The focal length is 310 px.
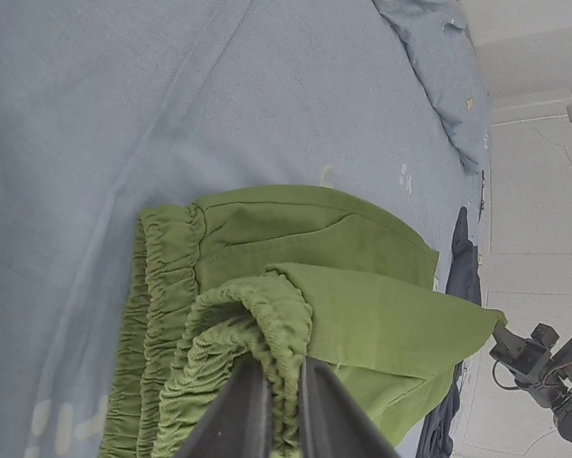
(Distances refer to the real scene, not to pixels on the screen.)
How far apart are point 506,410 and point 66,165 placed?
1.143 m

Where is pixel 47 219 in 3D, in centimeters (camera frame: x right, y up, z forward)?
(-9.6, 0.2, 10.4)

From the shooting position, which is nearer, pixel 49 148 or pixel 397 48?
pixel 49 148

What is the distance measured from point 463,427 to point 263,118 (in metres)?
1.082

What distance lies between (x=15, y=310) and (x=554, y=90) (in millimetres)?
1563

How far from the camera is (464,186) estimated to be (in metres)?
0.752

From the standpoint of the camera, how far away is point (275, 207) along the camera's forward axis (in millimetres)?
189

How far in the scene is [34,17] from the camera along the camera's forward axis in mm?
89

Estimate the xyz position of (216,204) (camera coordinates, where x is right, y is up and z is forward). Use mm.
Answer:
(-37, 13, 161)

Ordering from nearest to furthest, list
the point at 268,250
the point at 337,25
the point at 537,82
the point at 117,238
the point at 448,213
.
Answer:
the point at 117,238, the point at 268,250, the point at 337,25, the point at 448,213, the point at 537,82

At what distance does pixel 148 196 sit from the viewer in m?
0.140

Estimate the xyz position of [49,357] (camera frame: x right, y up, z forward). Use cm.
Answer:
(-9.7, -5.5, 10.4)

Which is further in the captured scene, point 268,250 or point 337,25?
point 337,25

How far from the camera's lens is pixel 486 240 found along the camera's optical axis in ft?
3.193

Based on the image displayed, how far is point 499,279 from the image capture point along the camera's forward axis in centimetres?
90.3

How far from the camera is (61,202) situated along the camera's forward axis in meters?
0.109

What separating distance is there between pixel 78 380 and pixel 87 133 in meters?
0.109

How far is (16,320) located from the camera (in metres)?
0.094

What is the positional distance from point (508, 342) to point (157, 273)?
471mm

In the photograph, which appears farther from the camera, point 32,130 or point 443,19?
point 443,19

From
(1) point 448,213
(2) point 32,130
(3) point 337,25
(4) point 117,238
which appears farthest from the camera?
(1) point 448,213

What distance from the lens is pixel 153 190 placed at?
142 millimetres

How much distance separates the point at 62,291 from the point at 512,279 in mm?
1138
